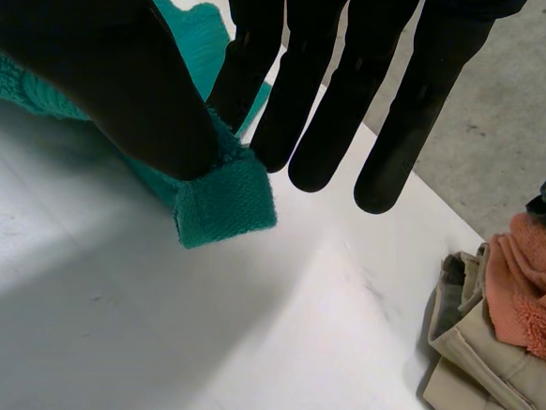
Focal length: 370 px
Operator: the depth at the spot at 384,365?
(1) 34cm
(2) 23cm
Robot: 2
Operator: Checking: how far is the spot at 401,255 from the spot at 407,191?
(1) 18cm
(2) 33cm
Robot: 1
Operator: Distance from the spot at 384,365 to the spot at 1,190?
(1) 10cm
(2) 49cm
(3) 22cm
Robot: 3
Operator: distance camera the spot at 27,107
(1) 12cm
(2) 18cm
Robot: 2
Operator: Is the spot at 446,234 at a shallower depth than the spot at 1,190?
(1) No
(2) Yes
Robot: 1
